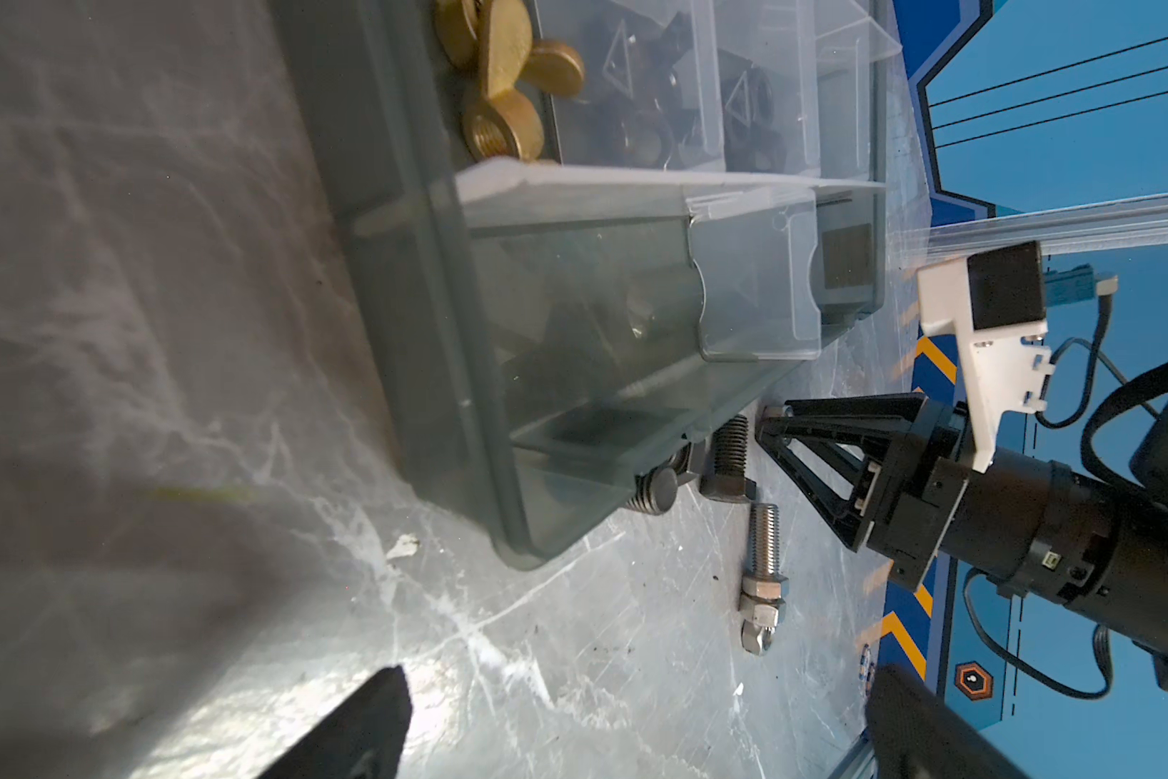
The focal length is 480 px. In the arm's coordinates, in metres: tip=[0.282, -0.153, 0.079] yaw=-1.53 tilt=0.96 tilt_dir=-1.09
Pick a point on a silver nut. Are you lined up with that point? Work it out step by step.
Silver nut: at (755, 637)
Going straight down, the gripper lands at: (444, 597)
Error right in the picture ≈ 0.190 m
Error up in the picture ≈ -0.094 m
Picture right, in the arm's axes = (cos(yaw), sin(yaw)) = (cos(-1.53), sin(-1.53)) = (0.041, -0.999)
Picture up, in the arm's axes = (-sin(yaw), cos(yaw)) = (0.999, 0.041)
Move = error right · picture right + error up · picture up = 0.190 · (0.041, -0.999) + (-0.094) · (0.999, 0.041) = (-0.086, -0.194) m
Goal = tip + move = (0.282, -0.153) + (-0.086, -0.194) = (0.196, -0.347) m
Distance to move = √((-0.086)² + (-0.194)²) = 0.212 m
Lined up (within 0.02 m)? 0.212 ≥ 0.02, so no
